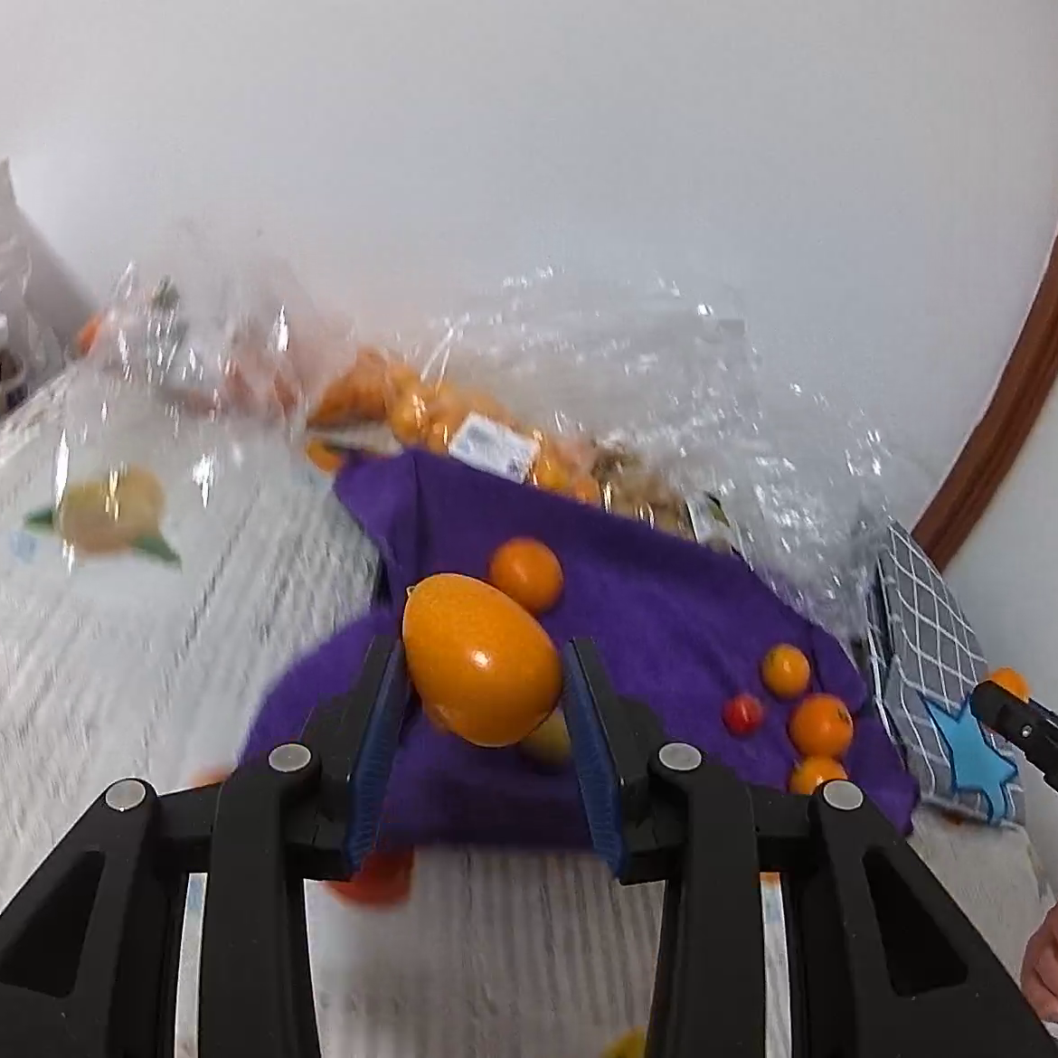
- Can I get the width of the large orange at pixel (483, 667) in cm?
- 4.0cm
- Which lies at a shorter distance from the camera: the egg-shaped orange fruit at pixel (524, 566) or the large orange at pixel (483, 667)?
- the large orange
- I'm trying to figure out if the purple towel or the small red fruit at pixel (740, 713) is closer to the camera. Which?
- the small red fruit
